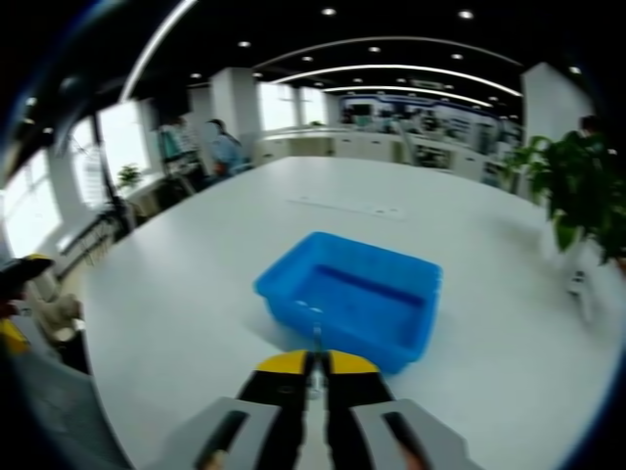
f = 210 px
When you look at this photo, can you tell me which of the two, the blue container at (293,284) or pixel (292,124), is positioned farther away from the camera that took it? pixel (292,124)
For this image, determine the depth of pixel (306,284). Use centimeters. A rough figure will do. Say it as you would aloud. twenty-seven centimetres
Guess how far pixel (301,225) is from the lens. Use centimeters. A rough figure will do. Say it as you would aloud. forty centimetres
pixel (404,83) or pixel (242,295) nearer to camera pixel (242,295)
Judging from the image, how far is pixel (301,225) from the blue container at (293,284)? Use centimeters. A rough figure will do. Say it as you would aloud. seventeen centimetres
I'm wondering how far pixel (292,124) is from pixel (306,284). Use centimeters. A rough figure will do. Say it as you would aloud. five hundred seventy-seven centimetres
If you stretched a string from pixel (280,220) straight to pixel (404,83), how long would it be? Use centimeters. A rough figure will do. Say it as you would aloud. five hundred eighty-six centimetres
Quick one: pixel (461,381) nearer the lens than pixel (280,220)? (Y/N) Y
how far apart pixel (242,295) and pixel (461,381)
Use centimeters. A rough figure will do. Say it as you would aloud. twenty-eight centimetres
